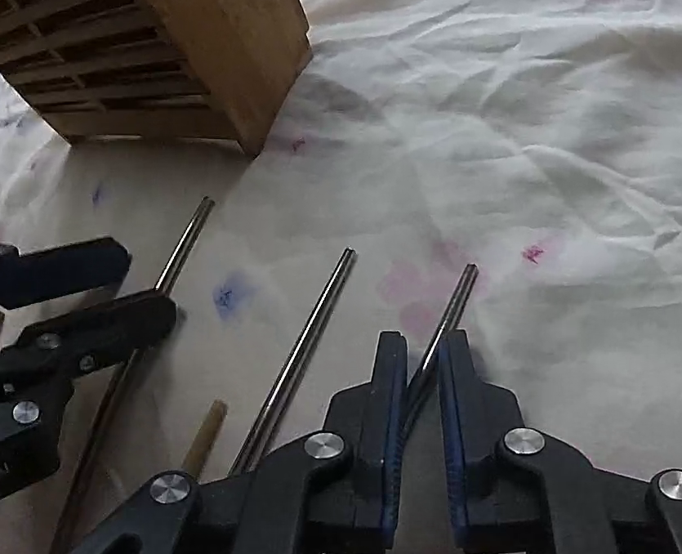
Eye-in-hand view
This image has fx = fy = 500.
**Point to a floral cloth, then give the depth in centimetres. It may not be in the frame, in which case answer 'skip'.**
(656,113), 13 centimetres

**depth of point (472,345)
(in centimetres) Round it. Tell me briefly.**
I'd say 13 centimetres.

